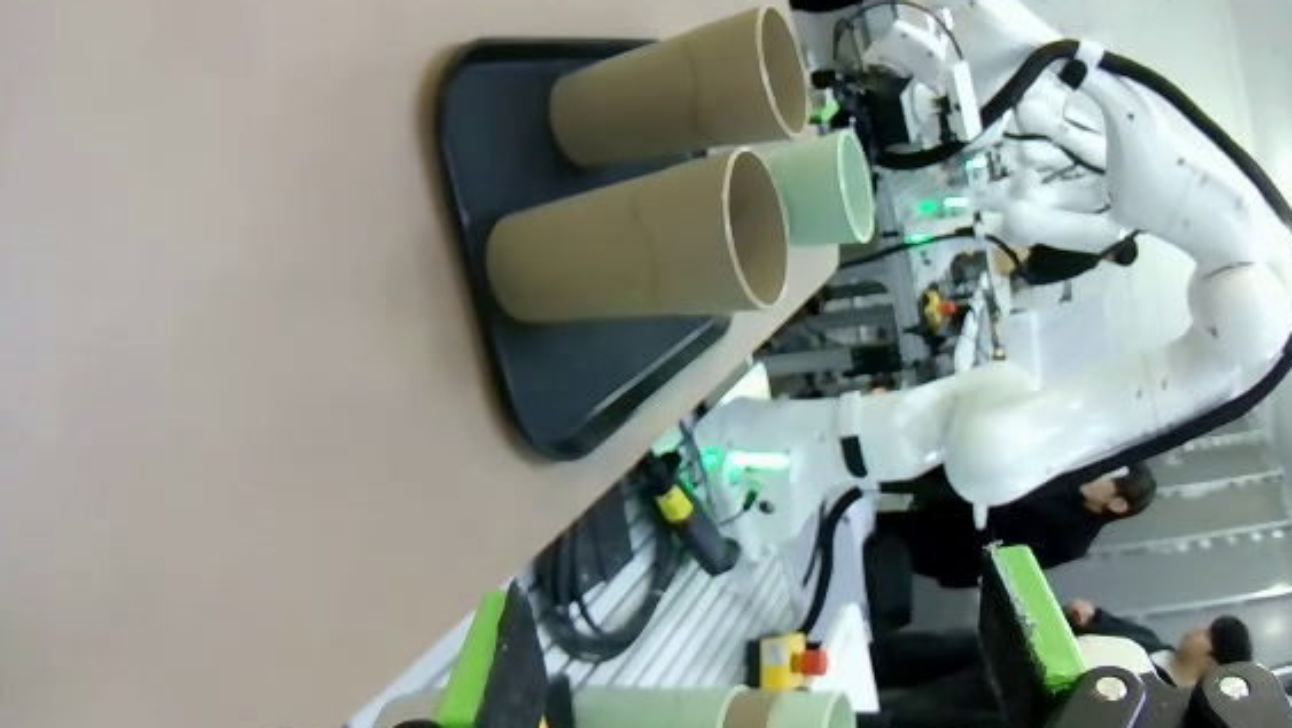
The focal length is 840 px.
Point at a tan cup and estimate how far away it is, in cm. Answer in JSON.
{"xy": [724, 83], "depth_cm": 48.2}
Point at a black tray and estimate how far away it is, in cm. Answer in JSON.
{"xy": [574, 377], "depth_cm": 53.7}
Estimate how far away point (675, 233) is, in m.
0.407
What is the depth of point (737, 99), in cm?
48.3
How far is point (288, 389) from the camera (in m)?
0.336
